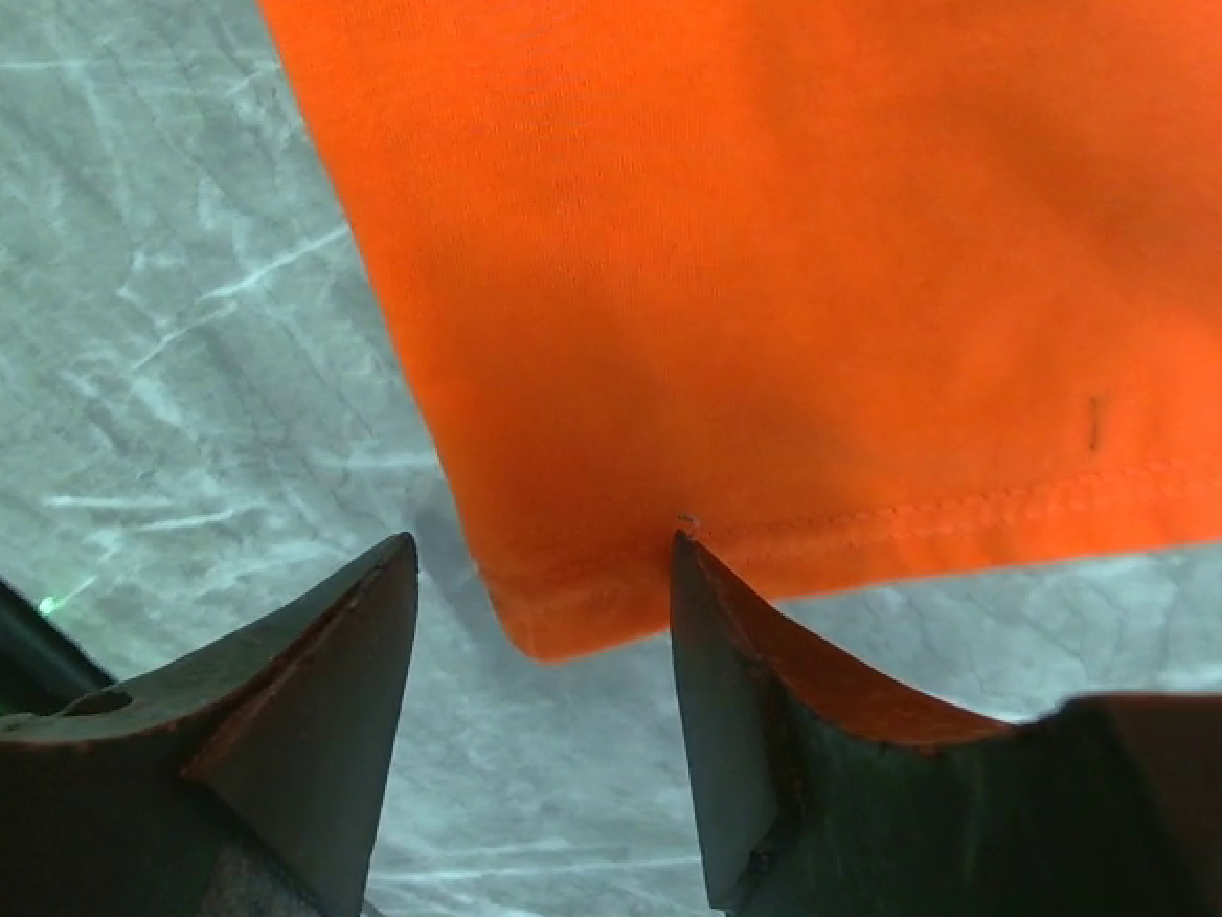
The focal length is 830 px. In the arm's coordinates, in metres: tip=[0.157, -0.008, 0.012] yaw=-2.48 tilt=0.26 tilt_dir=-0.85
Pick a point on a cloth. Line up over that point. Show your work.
Cloth: at (810, 262)
Spot straight below the gripper: (539, 546)
Offset right in the image ≈ 0.041 m
Offset up in the image ≈ 0.054 m
Image right, in the arm's axes = (cos(yaw), sin(yaw)) = (cos(-2.48), sin(-2.48)) = (-0.789, -0.614)
Image up, in the arm's axes = (-sin(yaw), cos(yaw)) = (0.614, -0.789)
Move = offset right × image right + offset up × image up = 0.041 × (-0.789, -0.614) + 0.054 × (0.614, -0.789) = (0.001, -0.068) m
Goal = tip + move = (0.157, -0.008) + (0.001, -0.068) = (0.158, -0.076) m
Distance to move = √(0.001² + (-0.068)²) = 0.068 m
Lined up before moving (within 0.02 m)? 0.068 ≥ 0.02, so no
